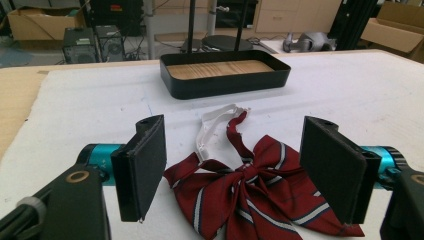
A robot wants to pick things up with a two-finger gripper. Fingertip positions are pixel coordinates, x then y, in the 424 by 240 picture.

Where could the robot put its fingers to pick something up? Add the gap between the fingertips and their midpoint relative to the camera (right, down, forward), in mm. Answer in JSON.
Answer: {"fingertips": [[154, 76], [176, 76]], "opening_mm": 33, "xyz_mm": [-70, -65, 324]}

